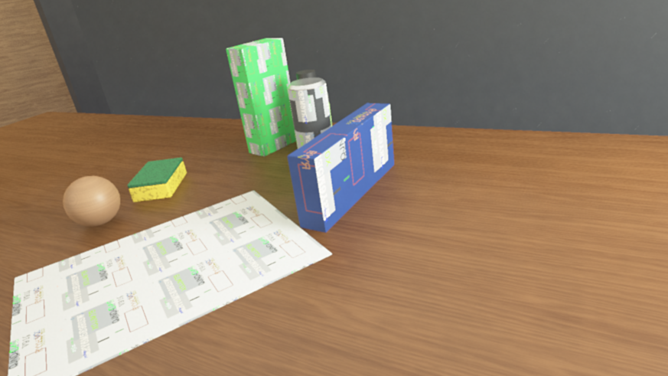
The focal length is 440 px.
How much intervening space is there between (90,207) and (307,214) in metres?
0.281

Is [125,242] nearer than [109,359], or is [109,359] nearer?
[109,359]

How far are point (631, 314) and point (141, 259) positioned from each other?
1.564 feet

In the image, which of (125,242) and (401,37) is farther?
(401,37)

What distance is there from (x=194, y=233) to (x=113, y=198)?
129mm

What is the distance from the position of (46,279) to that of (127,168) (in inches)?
12.71

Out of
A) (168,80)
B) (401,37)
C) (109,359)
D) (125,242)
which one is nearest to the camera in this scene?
(109,359)

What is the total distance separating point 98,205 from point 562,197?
1.849 feet

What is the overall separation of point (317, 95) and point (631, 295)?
16.17 inches

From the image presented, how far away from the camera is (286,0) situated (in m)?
1.013

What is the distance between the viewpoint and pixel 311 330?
1.218 ft

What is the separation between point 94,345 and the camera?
38.6cm

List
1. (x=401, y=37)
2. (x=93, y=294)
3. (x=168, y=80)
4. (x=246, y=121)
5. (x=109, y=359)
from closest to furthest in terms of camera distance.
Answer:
(x=109, y=359) → (x=93, y=294) → (x=246, y=121) → (x=401, y=37) → (x=168, y=80)

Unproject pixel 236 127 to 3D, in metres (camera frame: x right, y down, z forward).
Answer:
(-0.203, -0.125, 0.918)

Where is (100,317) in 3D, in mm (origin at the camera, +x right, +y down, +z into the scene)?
(-222, 123, 420)

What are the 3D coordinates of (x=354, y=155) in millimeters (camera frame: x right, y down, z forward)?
(25, -39, 541)

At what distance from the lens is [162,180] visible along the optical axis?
2.073 ft

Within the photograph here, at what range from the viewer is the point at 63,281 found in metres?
0.483

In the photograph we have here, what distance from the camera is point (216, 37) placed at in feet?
3.770

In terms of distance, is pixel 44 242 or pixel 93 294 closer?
pixel 93 294

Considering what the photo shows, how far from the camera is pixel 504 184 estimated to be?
0.557m

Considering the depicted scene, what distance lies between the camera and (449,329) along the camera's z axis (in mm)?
353

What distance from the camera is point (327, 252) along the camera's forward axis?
18.52 inches
